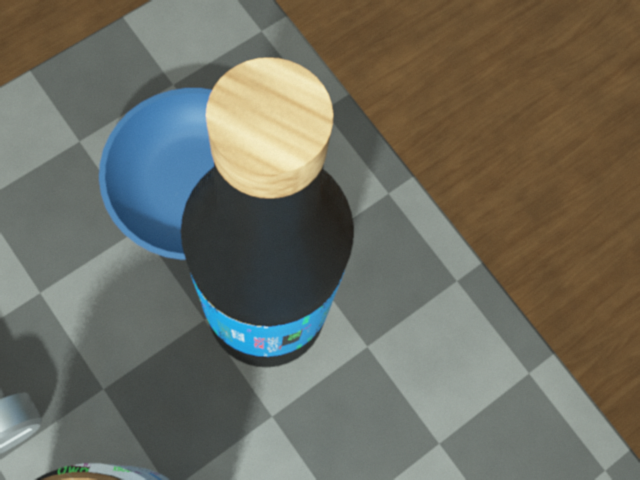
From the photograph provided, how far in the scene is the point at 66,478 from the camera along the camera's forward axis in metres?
0.29

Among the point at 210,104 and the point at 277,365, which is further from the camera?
the point at 277,365

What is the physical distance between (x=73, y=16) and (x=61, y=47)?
62 millimetres

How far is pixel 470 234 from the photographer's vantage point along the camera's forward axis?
52.29 inches

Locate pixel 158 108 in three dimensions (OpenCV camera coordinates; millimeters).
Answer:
(-84, -69, 425)

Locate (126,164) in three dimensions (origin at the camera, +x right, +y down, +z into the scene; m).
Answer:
(-0.100, -0.039, 0.421)

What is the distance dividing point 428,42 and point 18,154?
1.09 meters

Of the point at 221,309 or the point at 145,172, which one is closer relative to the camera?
the point at 221,309

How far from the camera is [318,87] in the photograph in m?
0.20

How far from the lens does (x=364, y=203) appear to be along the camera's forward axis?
17.07 inches

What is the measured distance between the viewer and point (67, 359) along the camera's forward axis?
15.77 inches

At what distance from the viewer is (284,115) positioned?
193 millimetres

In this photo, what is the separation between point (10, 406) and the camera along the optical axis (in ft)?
1.18

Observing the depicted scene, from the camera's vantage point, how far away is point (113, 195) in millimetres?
410

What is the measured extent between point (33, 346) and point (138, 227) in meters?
0.08

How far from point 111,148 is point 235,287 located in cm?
18.0

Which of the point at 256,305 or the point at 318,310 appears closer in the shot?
the point at 256,305

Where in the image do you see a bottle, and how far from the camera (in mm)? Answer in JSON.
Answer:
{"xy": [267, 214], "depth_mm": 218}
